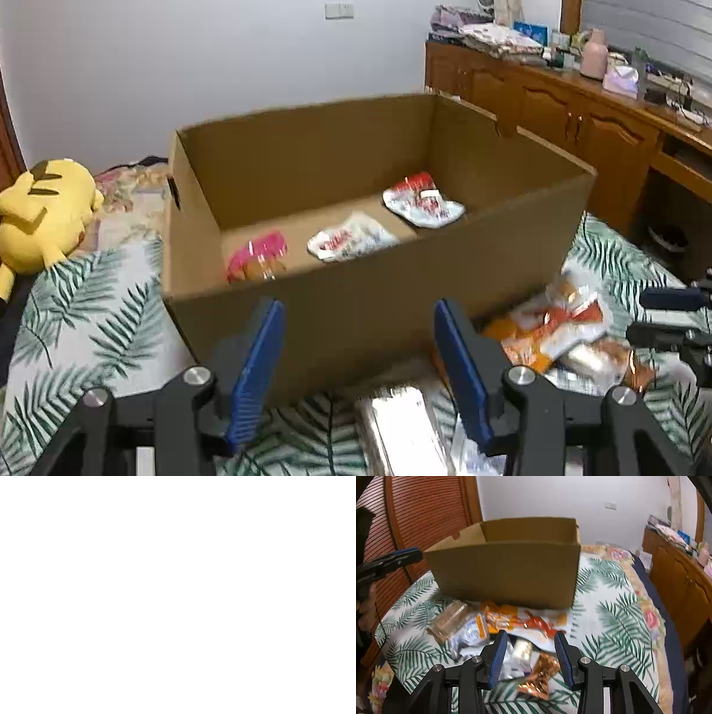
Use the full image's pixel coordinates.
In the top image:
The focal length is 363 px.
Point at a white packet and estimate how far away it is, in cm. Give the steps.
Location: (350, 238)
Opposite edges: (308, 251), (382, 226)
Span in pixels = sqrt((382 - 308)**2 + (251 - 226)**2) = 78 px
Physical span ~ 8.2 cm
Distance = focal length * physical span / span in pixels = 363 * 8.2 / 78 = 38.2 cm
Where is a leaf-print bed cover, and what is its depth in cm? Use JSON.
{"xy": [87, 339], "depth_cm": 24.5}
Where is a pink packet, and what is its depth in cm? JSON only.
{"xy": [258, 254], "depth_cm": 31.2}
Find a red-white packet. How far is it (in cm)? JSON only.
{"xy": [423, 203], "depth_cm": 41.5}
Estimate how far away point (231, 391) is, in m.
0.073
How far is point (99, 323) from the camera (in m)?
0.263
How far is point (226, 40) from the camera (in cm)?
167.4
